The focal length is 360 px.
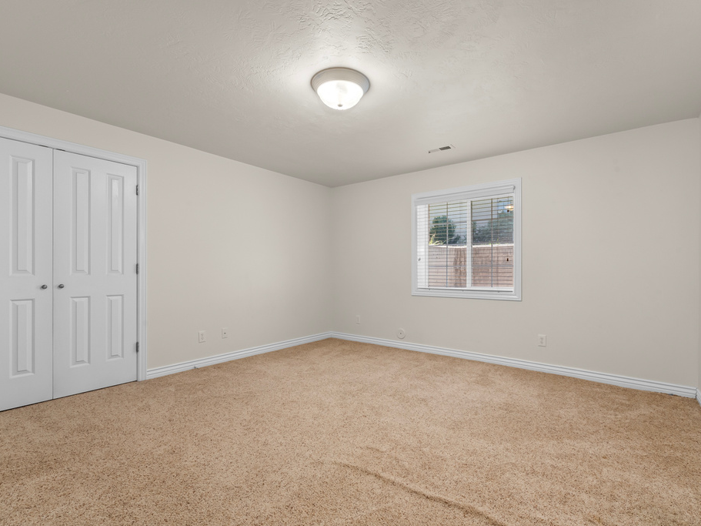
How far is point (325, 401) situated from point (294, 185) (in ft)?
10.8

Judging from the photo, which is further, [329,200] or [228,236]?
[329,200]

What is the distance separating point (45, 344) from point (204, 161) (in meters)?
2.35

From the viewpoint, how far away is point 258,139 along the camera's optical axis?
12.4 feet

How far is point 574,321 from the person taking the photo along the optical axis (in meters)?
3.73

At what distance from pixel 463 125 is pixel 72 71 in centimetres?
308

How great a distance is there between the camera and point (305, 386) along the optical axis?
344 centimetres

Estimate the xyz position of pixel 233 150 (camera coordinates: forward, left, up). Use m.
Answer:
(4.13, 1.34, 1.28)

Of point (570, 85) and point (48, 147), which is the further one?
point (48, 147)

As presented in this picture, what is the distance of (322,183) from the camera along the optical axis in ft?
18.6

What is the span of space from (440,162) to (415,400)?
2.91 metres

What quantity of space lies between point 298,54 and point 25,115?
243 cm

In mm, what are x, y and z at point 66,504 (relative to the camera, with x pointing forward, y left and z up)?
(1726, 1350, -1150)

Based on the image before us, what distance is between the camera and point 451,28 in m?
2.01

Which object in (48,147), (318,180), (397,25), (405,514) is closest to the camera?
(405,514)

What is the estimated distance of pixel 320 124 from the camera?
3.35 metres

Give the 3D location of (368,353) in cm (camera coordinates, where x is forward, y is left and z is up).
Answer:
(477, -25, -120)

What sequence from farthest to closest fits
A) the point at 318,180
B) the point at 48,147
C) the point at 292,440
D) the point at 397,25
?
the point at 318,180 > the point at 48,147 > the point at 292,440 > the point at 397,25

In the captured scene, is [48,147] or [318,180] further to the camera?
[318,180]

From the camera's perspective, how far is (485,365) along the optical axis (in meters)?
4.16

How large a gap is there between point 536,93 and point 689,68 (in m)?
0.91

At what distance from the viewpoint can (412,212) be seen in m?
4.97

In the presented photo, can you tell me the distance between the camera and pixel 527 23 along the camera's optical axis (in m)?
1.96
